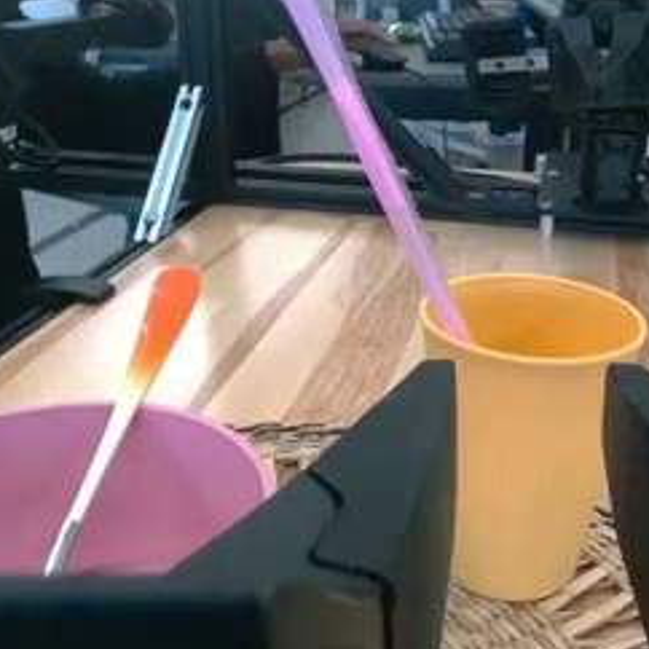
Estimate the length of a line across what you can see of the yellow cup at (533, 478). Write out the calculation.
Real size ≈ 11.8 cm
Opposite edges: (533, 277), (533, 599)
Size in the image = 599 − 277 = 322 px
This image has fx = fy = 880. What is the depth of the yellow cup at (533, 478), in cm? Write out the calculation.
Distance = focal length × real size / size in the image = 880 × 11.8 / 322 = 32.2 cm
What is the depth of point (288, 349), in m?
0.52
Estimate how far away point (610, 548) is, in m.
0.35
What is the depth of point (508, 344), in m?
0.34
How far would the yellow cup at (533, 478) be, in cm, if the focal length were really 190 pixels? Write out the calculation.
Distance = focal length × real size / size in the image = 190 × 11.8 / 322 = 7.0 cm
